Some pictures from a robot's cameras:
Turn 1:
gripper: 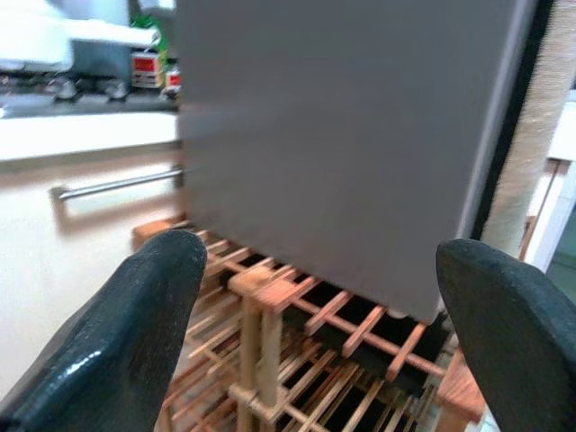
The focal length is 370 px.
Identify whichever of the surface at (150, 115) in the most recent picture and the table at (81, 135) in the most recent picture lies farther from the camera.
Looks like the surface at (150, 115) in the most recent picture.
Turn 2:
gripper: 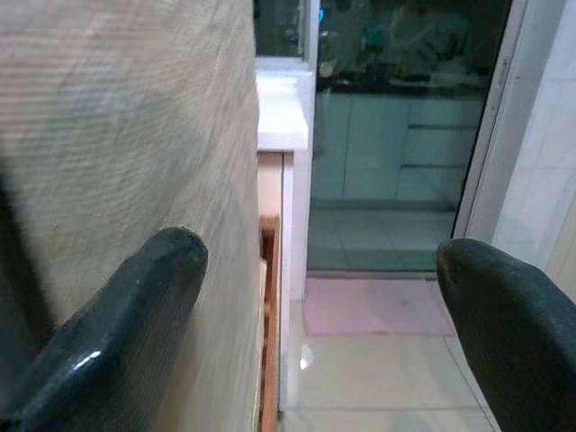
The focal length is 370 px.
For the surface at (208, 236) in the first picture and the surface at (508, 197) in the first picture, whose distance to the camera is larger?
Farther: the surface at (208, 236) in the first picture
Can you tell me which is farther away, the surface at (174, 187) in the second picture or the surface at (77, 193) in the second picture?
It's the surface at (174, 187) in the second picture.
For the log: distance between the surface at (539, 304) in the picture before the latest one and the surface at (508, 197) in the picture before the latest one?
Best guess: 14.1 inches.
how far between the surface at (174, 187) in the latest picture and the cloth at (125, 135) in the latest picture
My estimate is 1.2 inches.
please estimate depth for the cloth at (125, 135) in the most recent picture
It's 3.6 inches away.
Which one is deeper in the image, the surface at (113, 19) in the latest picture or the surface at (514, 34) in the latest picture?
It would be the surface at (514, 34) in the latest picture.
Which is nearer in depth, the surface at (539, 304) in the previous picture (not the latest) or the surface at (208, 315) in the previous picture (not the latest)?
The surface at (539, 304) in the previous picture (not the latest), I think.
